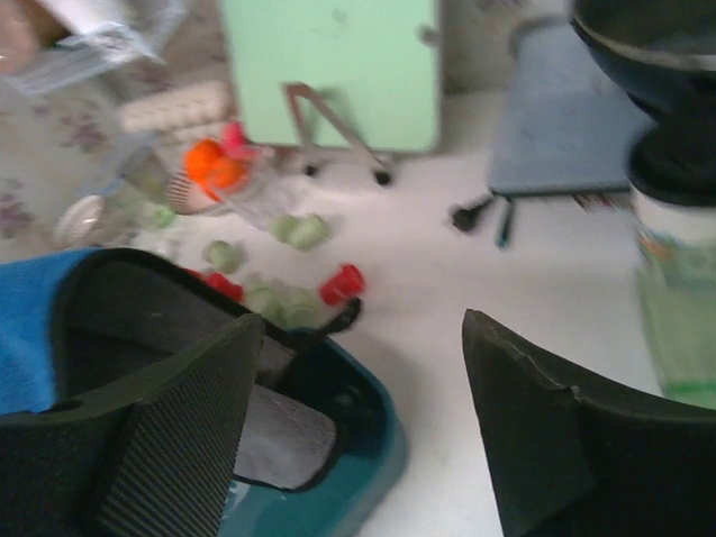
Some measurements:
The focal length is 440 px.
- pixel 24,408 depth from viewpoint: 9.1 inches.
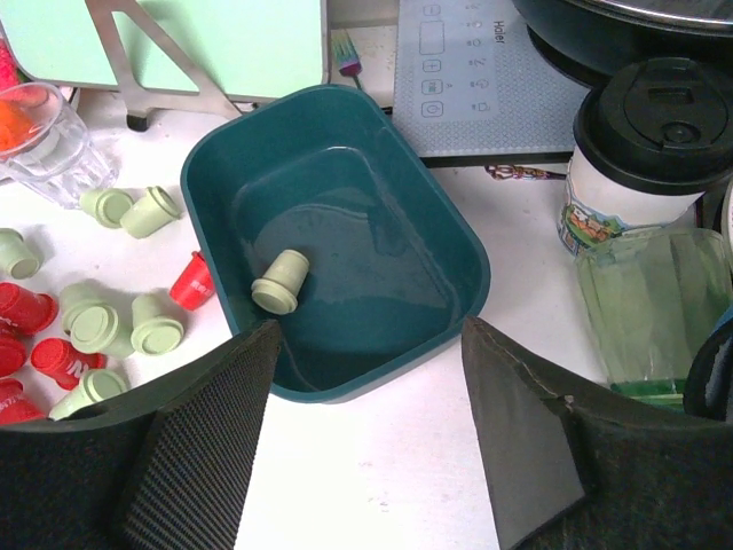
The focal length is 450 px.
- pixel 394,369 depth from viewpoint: 10.0 inches.
